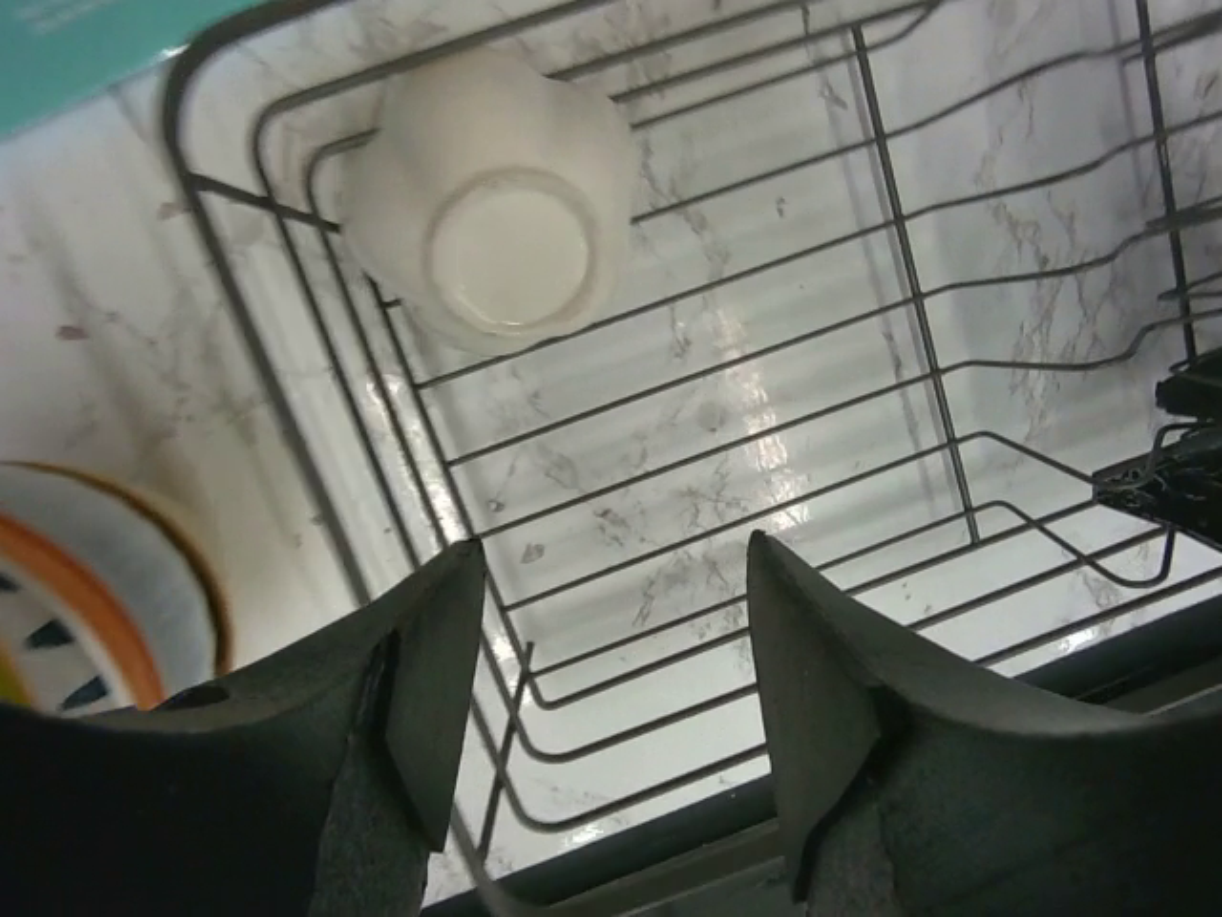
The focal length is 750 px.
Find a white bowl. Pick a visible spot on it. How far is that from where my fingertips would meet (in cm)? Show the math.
Where the fingertips would meet: at (613, 555), depth ≈ 14.9 cm
White bowl: at (489, 190), depth ≈ 20.7 cm
Ahead = object depth - fingertip depth = 20.7 - 14.9 = 5.8 cm
Right of the fingertips ≈ -3.5 cm
Down from the fingertips ≈ -9.4 cm
Straight-line distance = √(ahead² + right² + down²) = √(5.8² + (-3.5)² + (-9.4)²) = 11.6 cm
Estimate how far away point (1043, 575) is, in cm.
34.7
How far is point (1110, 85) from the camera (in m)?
0.302
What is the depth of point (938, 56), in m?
0.292
